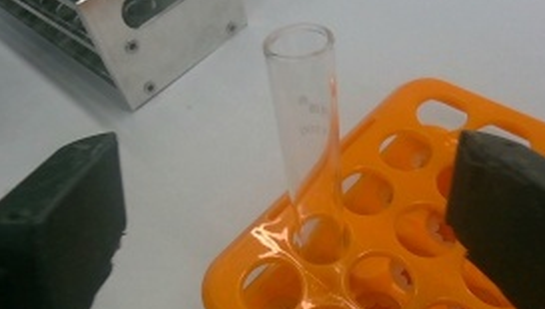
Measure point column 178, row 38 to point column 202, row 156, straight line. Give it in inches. 3.1
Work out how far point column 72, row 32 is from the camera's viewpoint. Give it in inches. 9.8
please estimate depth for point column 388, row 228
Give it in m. 0.134
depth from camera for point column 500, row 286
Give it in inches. 3.2
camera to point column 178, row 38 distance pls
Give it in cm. 26.1
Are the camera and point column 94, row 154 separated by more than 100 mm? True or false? False
